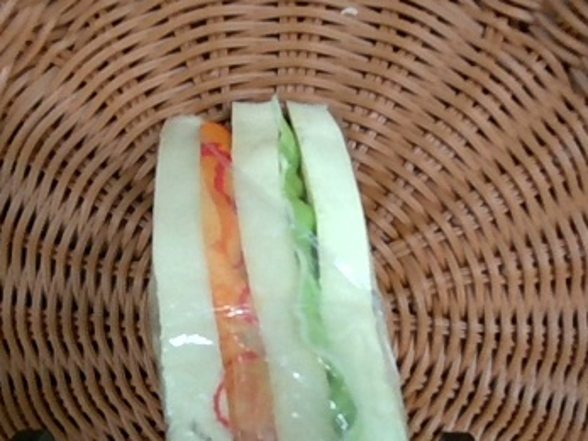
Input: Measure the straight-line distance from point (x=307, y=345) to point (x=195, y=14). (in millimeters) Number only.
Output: 108
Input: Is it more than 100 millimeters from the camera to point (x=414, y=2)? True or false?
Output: true
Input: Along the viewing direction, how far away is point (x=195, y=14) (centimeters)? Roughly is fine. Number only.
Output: 19
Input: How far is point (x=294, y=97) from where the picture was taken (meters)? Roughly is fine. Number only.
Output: 0.19
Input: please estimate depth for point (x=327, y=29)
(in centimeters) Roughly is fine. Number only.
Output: 19
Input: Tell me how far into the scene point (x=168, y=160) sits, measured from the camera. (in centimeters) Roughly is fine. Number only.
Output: 16
